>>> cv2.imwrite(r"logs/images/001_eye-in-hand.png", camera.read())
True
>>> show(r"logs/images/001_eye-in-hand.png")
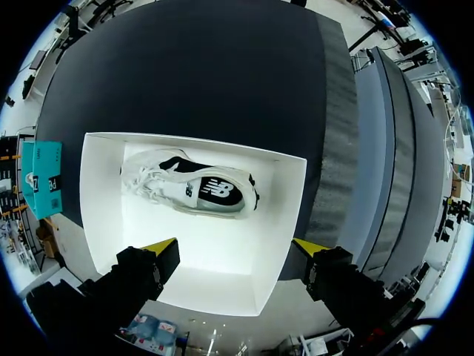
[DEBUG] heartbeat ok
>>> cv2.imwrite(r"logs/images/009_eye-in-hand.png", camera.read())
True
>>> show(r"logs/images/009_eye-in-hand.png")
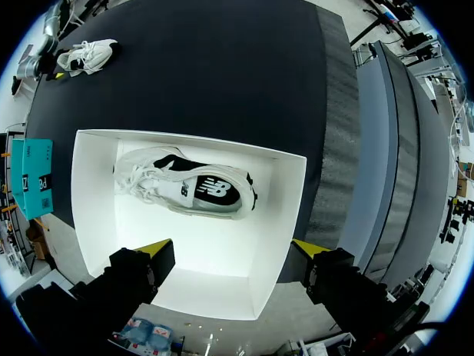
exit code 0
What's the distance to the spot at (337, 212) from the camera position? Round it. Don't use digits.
Thirty-six centimetres
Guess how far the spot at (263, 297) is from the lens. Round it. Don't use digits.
Twenty-three centimetres
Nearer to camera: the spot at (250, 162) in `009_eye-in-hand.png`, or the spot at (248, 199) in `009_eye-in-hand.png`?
The spot at (248, 199) in `009_eye-in-hand.png`
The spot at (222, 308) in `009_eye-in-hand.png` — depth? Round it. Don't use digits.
Twenty-four centimetres
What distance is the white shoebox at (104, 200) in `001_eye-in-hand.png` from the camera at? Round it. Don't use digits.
Twenty-six centimetres
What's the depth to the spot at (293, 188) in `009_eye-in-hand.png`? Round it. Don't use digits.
Twenty-two centimetres
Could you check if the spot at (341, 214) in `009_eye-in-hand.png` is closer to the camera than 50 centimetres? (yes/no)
Yes
